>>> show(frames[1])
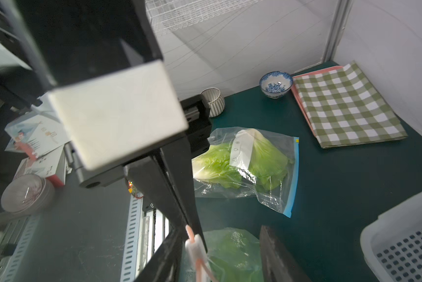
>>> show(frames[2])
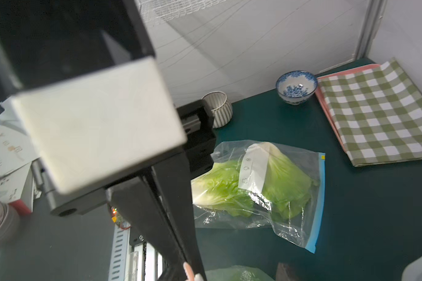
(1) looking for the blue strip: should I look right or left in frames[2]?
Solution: right
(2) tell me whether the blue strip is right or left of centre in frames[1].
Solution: right
